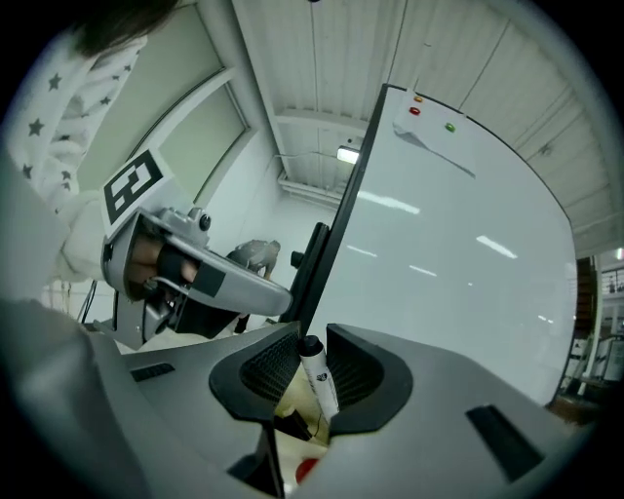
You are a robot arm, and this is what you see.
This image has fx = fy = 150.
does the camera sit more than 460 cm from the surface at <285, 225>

nope

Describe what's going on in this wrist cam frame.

A fisheye view looks past the gripper's grey and black jaws, with a white marker with a dark cap between them. A big whiteboard fills the right side, and on the left someone in a star-patterned top has a hand in another grey handheld device with a black and white square tag. Behind them is a white room with a ribbed ceiling, and another person is bending over in the background.

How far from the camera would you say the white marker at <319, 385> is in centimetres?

9.1 cm

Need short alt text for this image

Fisheye view from a gripper with a marker between its jaws, next to a large whiteboard and a person using a second handheld device.

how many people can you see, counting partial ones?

Two people are visible, one close up on the left and one in the background.

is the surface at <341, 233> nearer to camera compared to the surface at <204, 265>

nope

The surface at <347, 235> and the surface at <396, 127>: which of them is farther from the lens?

the surface at <396, 127>

